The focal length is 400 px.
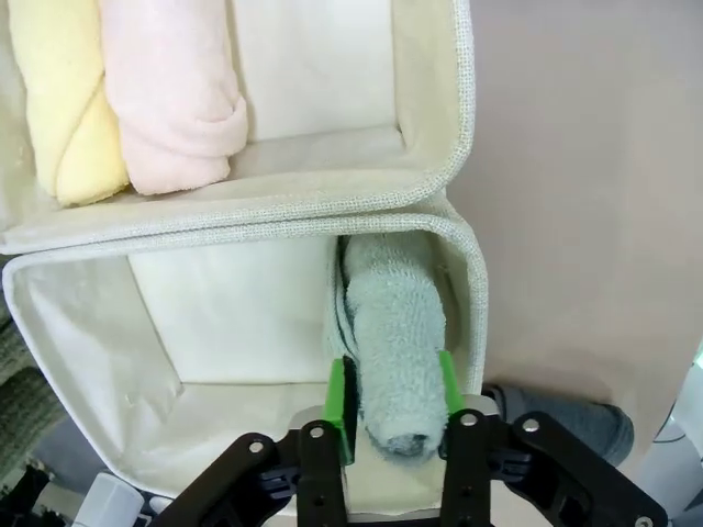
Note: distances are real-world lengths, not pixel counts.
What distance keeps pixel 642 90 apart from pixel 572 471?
0.959ft

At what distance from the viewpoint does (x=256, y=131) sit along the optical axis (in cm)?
26.6

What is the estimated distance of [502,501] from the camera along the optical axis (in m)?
0.469

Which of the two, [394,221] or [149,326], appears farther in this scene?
[149,326]

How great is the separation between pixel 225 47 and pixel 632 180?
31.2 cm

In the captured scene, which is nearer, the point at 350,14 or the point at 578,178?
the point at 350,14

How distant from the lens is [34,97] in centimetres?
18.0

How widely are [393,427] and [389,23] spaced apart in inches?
9.22

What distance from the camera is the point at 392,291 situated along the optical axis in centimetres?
14.9

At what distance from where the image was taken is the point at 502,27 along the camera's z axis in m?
0.222

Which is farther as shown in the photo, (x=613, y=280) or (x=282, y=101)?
(x=613, y=280)

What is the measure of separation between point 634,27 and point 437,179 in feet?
0.795

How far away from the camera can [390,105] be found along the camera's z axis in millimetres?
248

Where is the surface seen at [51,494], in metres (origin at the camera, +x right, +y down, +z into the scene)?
(-3.039, 2.311, 2.735)

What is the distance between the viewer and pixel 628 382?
35.5 cm

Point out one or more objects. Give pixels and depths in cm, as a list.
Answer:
- pale teal towel [401,356]: 12.6 cm

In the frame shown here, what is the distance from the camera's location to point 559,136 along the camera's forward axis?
0.826ft

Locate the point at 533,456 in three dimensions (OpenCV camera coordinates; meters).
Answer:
(0.048, 0.049, 0.088)
